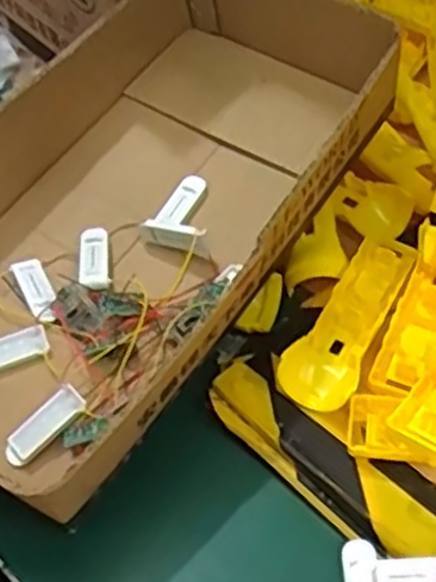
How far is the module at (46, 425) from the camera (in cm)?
48.5
